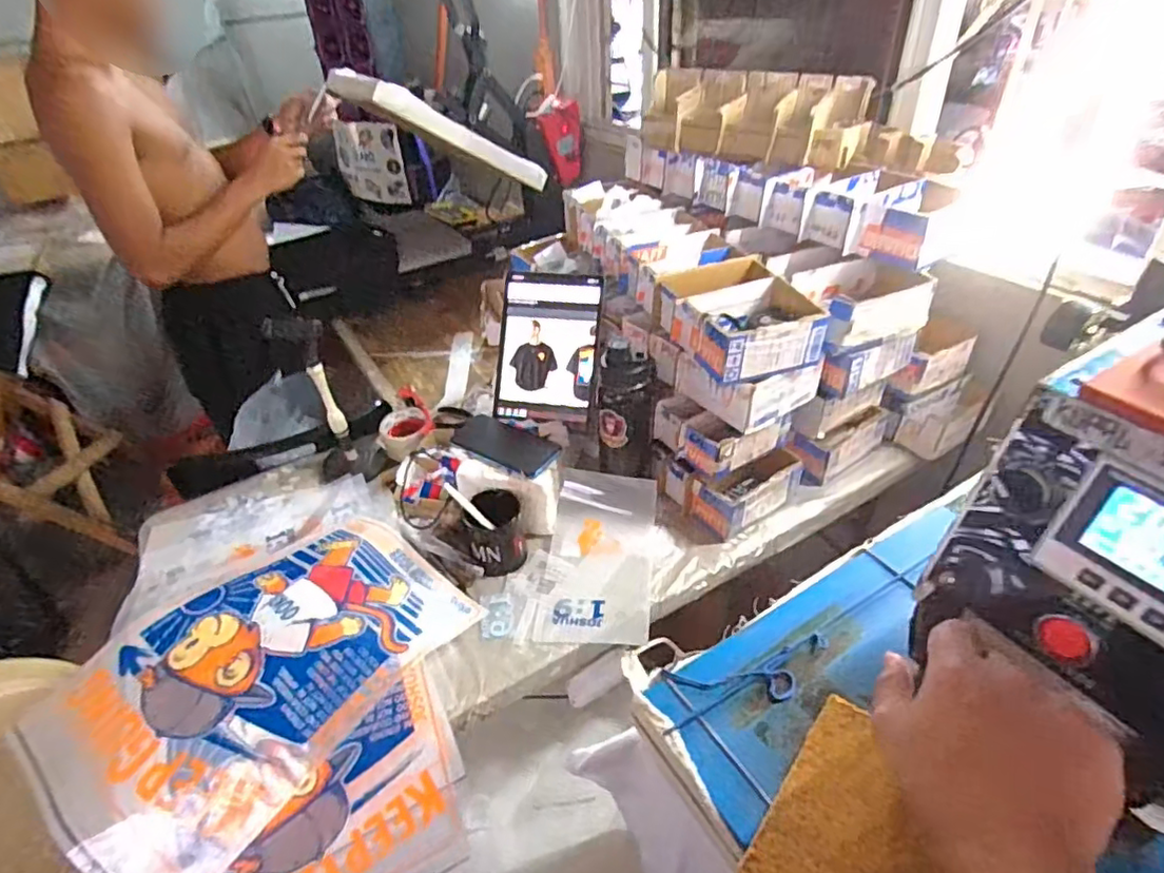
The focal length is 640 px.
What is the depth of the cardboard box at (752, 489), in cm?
94.1
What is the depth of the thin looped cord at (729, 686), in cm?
55.2
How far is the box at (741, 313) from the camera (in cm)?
86.9
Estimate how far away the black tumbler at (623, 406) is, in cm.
90.0
